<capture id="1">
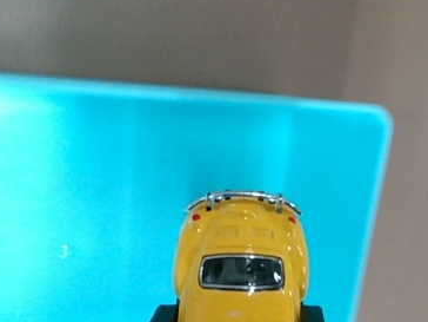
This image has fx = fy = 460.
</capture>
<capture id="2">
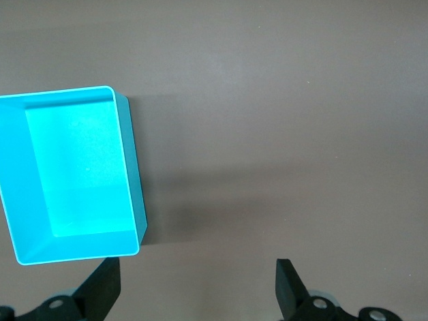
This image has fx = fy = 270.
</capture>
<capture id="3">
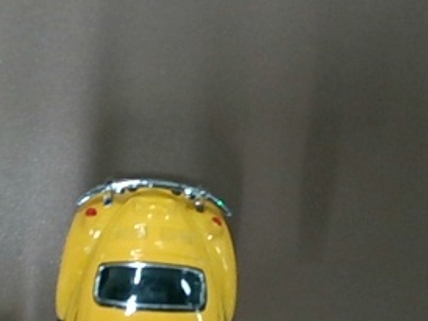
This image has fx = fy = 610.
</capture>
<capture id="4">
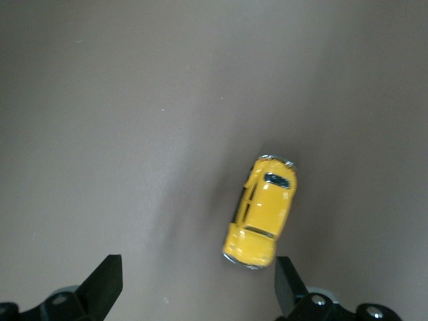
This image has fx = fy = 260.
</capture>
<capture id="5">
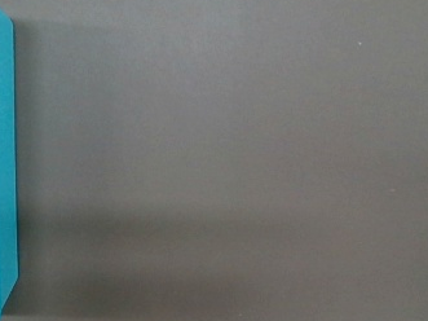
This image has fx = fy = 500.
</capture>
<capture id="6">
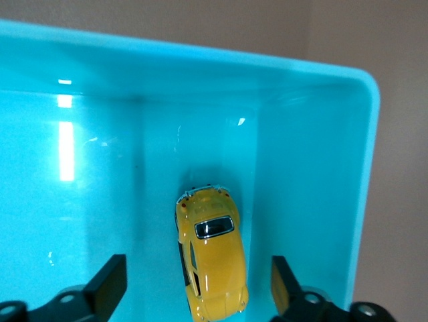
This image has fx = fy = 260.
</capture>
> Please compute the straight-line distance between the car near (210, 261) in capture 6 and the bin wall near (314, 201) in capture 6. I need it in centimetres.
8.0 cm
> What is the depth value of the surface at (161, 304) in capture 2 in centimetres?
64.5 cm or so.
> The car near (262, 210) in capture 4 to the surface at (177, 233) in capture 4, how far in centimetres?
About 9.1 cm, straight-line.
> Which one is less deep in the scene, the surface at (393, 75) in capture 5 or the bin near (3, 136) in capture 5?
The bin near (3, 136) in capture 5, I think.
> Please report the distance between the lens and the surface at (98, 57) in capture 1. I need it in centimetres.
It's 28.2 cm away.
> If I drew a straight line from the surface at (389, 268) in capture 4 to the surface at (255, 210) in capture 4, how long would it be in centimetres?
Close to 16.5 cm.
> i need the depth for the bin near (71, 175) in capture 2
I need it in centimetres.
The camera is 58.8 cm from the bin near (71, 175) in capture 2.
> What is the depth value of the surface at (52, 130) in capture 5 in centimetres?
About 55.4 cm.
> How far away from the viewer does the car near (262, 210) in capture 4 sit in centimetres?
Around 23.6 cm.
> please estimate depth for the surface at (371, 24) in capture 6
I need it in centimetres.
Around 22.7 cm.
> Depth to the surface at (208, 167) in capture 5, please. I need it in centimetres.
About 57.8 cm.
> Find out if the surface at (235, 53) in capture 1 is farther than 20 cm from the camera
yes
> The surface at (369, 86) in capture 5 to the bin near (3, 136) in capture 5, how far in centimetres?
approx 40.3 cm
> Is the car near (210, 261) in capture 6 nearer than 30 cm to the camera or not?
yes
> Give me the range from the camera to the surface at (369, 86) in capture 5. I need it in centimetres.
About 58.7 cm.
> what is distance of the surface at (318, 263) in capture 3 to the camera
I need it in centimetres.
It's 18.0 cm away.
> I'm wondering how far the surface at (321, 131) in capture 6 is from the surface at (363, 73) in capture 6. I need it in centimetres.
Roughly 3.9 cm.
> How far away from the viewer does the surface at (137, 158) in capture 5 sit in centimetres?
56.8 cm from the camera.
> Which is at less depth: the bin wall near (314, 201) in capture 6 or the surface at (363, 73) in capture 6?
The surface at (363, 73) in capture 6 is closer to the camera.
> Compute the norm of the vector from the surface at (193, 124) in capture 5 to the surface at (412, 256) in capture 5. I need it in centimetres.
approx 31.5 cm
